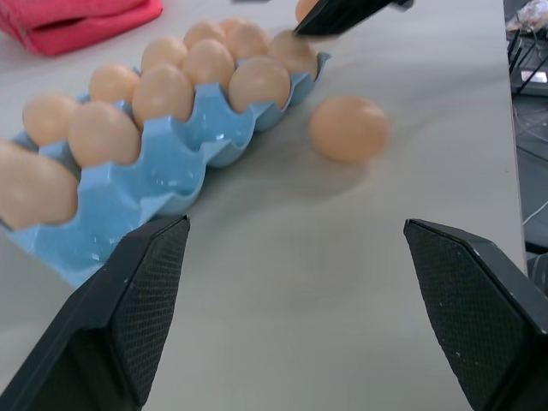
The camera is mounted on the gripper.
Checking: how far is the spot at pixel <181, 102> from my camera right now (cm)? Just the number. 20.2
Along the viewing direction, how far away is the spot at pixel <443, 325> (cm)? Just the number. 8.2
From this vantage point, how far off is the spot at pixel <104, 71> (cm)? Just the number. 22.0
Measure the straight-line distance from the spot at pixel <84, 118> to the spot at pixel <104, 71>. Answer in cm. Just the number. 6.3
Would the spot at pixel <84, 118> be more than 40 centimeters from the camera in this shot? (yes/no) no
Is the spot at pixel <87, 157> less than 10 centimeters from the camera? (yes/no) no
